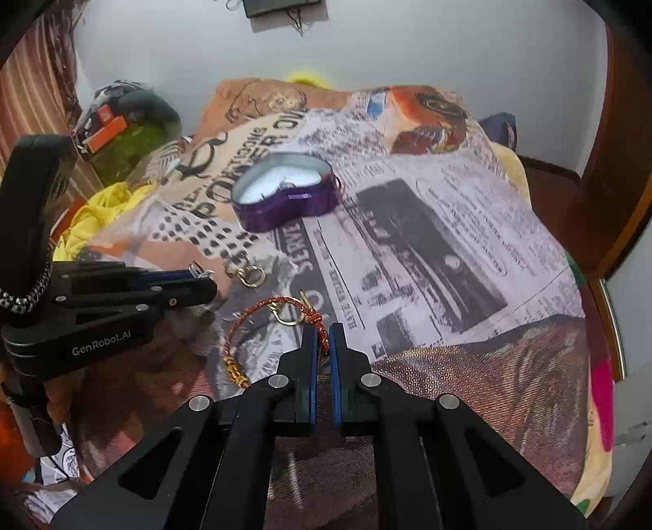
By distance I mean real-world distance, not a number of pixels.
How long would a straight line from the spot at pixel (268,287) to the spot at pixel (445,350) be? About 12.3 cm apart.
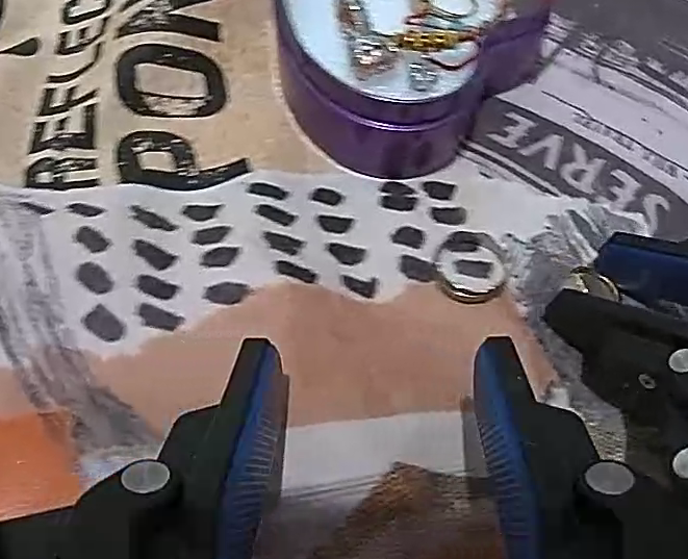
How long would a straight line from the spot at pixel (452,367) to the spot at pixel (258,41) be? About 13.5 cm apart.
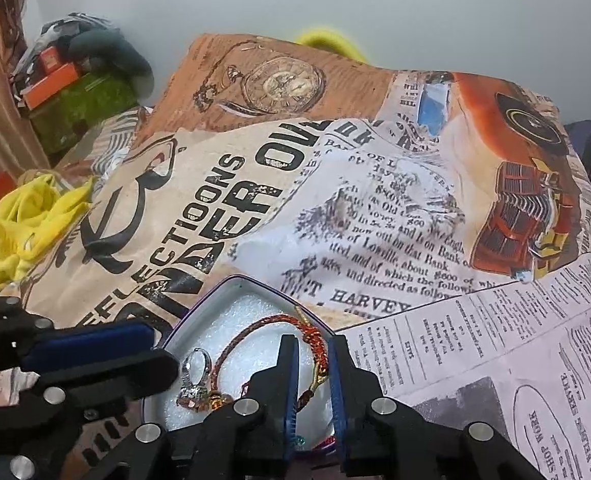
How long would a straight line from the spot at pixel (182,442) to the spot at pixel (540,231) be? About 28.9 cm apart.
